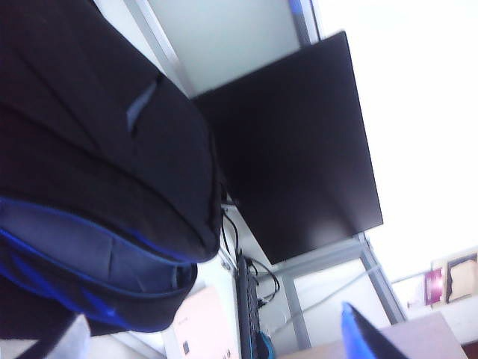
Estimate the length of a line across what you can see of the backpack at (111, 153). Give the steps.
Real size: about 31.7 cm
Edge pixels: (111, 25), (111, 333)
Size in pixels = 333 - 25 = 308 px
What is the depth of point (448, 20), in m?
0.662
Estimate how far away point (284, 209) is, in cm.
80.0
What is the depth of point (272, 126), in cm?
65.8
